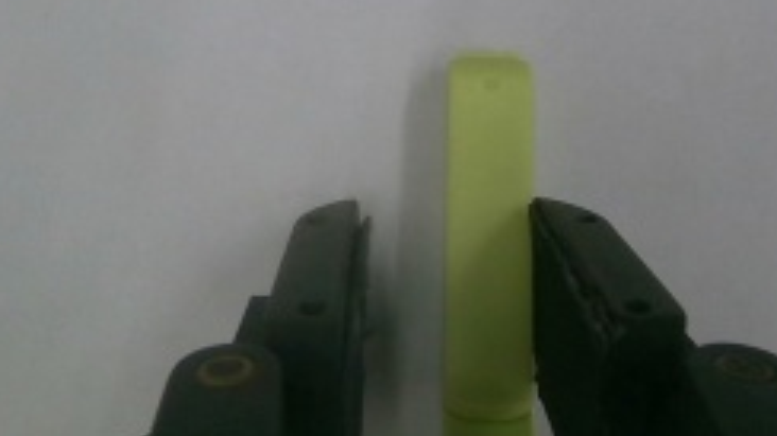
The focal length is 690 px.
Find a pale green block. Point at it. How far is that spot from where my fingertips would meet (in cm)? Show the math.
Where the fingertips would meet: pixel (441, 256), depth ≈ 11.2 cm
Pale green block: pixel (488, 192), depth ≈ 9.2 cm
Ahead = object depth - fingertip depth = 9.2 - 11.2 = -2.0 cm
Right of the fingertips ≈ 0.4 cm
Down from the fingertips ≈ -1.0 cm
Straight-line distance = √(ahead² + right² + down²) = √((-2.0)² + 0.4² + (-1.0)²) = 2.3 cm
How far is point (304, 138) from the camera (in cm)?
11.3
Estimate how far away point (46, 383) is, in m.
0.103
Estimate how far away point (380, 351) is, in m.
0.107
